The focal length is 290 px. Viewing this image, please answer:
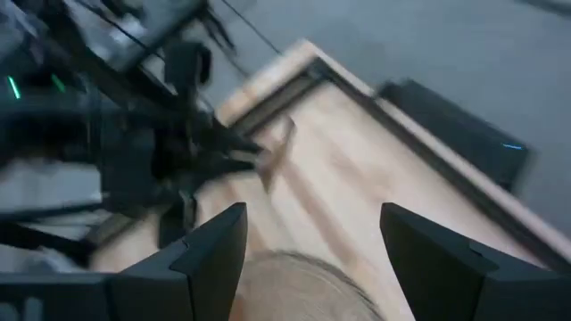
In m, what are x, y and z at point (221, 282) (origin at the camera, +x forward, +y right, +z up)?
(0.078, -0.018, -0.032)

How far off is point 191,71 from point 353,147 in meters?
0.400

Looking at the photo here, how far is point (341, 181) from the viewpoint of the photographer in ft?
1.810

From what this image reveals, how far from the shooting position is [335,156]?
0.583m

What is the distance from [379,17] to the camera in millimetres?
2006

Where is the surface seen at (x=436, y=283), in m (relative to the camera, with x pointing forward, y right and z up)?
(0.073, 0.038, -0.031)

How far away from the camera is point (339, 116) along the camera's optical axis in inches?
24.68

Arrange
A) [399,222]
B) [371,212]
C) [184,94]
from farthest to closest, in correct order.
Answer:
[371,212] → [184,94] → [399,222]

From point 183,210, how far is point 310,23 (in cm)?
231.4

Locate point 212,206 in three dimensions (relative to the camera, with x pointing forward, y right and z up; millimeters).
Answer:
(633, -162, -96)

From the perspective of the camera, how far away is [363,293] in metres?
0.444

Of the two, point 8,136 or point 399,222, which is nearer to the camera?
point 399,222

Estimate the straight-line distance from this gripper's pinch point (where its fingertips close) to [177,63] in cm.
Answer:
19.7

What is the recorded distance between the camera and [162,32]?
0.856 metres

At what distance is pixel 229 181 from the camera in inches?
25.57

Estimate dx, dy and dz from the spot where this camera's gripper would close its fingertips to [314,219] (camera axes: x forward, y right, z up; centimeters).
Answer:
(42.5, 4.1, -8.7)

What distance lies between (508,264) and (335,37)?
7.310ft

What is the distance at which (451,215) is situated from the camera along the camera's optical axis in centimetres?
45.6

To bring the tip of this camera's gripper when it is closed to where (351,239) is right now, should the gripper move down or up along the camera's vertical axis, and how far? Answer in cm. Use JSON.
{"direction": "down", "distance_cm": 11.3}

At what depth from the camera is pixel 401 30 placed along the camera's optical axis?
1.871 m

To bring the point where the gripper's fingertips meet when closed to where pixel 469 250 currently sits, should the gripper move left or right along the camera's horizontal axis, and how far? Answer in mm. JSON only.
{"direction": "right", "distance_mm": 33}

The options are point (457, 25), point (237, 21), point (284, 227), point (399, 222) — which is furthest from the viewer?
point (237, 21)

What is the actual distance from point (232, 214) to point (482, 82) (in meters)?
1.791

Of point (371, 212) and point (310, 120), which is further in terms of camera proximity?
point (310, 120)

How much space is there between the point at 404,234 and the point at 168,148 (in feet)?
0.684

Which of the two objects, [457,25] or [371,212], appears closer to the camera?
[371,212]

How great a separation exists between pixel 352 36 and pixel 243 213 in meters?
2.167
